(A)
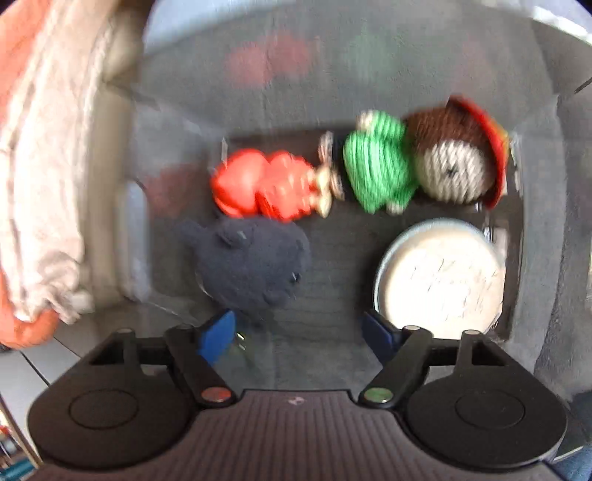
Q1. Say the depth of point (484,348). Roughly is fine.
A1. about 73mm

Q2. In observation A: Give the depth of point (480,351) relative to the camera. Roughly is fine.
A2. about 74mm

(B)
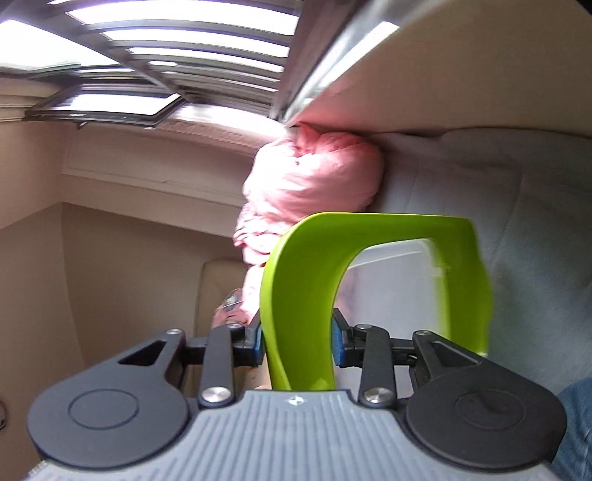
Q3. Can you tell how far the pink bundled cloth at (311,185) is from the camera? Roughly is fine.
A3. about 760mm

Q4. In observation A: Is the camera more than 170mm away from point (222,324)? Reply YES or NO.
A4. NO

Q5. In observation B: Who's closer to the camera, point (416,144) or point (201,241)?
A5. point (416,144)

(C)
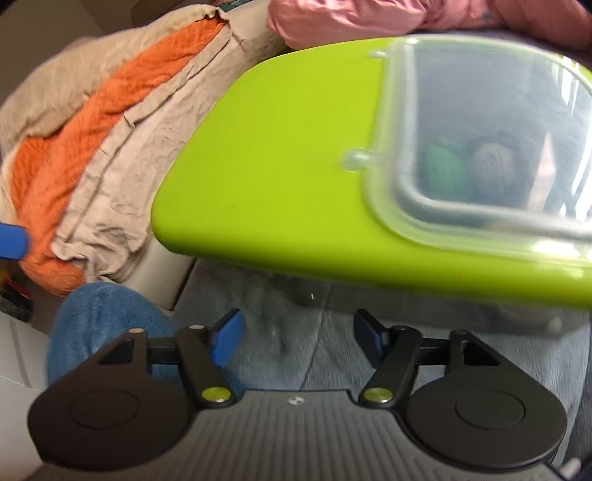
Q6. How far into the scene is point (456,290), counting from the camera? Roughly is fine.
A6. about 98mm

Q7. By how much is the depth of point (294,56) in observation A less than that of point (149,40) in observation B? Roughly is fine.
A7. 141mm

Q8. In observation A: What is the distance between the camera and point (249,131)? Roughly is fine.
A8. about 273mm

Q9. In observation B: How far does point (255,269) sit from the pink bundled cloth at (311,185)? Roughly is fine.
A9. about 449mm

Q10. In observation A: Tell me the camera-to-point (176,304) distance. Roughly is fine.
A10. about 325mm

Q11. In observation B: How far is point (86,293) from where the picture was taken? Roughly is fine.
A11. about 2141mm

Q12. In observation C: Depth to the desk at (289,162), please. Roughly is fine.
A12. about 145mm

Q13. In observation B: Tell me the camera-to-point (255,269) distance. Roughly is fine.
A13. about 1070mm

